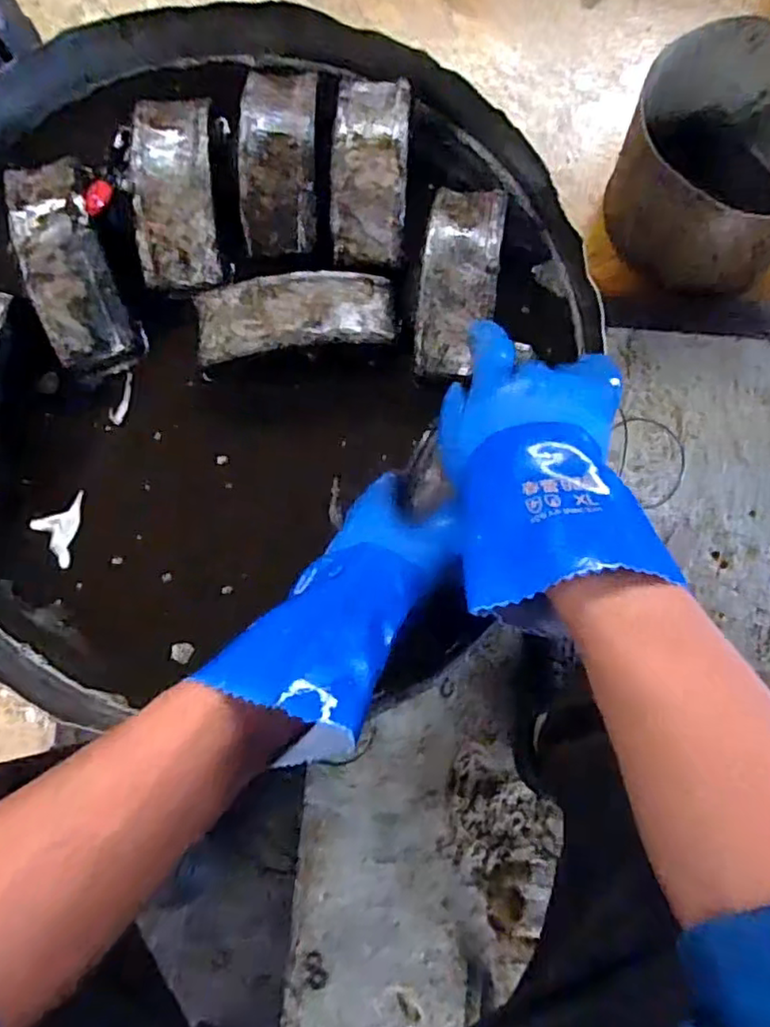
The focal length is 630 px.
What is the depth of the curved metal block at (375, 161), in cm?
51.3
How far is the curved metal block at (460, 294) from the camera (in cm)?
49.8
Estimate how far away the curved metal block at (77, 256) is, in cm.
50.8
